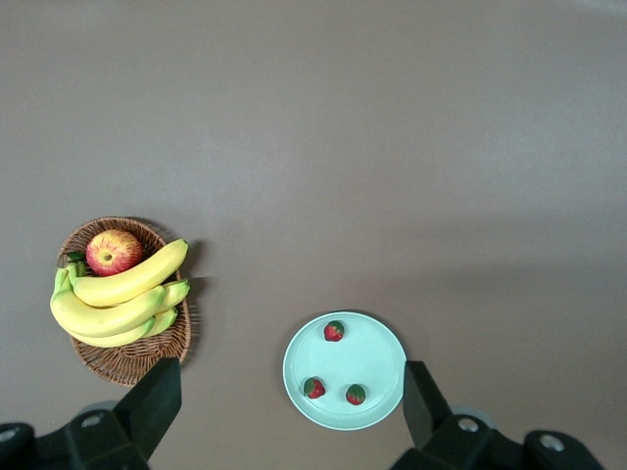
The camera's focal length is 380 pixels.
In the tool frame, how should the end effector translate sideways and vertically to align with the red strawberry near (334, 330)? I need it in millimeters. You'd move 38 mm to the right and 119 mm down.
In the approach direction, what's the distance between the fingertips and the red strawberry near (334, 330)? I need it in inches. I'd say 16.8 in.
